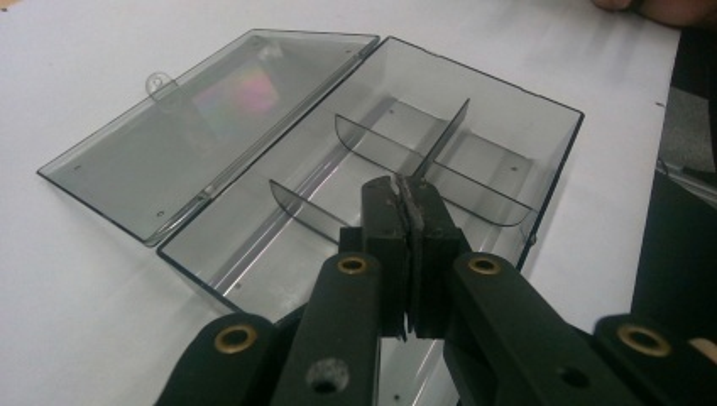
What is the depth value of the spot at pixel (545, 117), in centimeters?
20.8

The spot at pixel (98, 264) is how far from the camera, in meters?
0.185

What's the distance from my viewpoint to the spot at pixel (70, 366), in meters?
0.158

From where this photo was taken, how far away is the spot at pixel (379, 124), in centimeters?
24.8

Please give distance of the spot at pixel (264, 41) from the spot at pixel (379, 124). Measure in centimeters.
13.0

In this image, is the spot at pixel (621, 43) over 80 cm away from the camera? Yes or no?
no

